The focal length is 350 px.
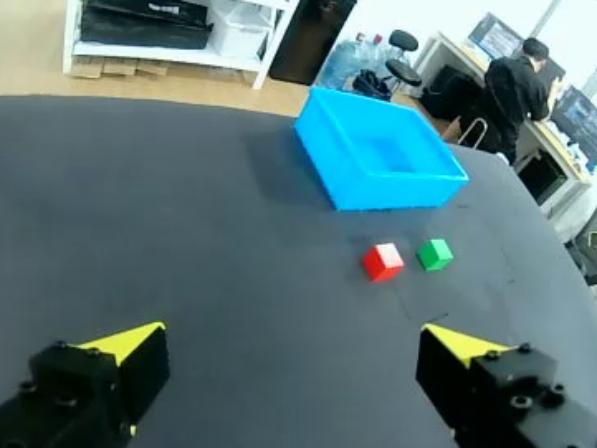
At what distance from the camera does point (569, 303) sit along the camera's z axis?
0.560 m

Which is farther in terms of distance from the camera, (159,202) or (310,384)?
(159,202)

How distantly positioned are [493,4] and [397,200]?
9.815 ft

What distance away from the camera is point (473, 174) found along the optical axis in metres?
0.690

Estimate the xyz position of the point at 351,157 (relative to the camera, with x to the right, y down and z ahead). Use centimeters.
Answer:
(6.0, -7.4, 38.5)

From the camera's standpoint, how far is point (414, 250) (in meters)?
0.437

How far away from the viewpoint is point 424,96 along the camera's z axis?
2.847 meters

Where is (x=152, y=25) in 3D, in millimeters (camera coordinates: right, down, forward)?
(-723, -976, 1413)

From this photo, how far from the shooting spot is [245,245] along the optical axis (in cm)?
33.4

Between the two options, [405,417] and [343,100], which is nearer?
[405,417]

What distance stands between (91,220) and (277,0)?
164.3 cm

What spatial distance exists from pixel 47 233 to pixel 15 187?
0.066 meters

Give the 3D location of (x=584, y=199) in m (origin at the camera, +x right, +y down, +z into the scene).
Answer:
(2.370, -0.159, 2.157)

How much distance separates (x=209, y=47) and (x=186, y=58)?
7.01 inches

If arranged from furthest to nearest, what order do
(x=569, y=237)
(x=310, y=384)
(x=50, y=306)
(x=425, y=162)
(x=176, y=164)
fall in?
(x=569, y=237) > (x=425, y=162) > (x=176, y=164) > (x=310, y=384) > (x=50, y=306)

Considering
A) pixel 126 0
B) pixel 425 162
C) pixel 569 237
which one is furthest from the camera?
pixel 569 237

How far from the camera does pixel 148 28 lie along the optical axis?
1.411 metres

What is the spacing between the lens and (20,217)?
233 millimetres

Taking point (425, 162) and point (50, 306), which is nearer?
point (50, 306)

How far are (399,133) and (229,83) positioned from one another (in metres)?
1.506

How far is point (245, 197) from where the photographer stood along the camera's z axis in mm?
374

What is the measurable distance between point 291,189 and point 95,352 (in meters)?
0.349

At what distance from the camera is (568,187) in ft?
6.419
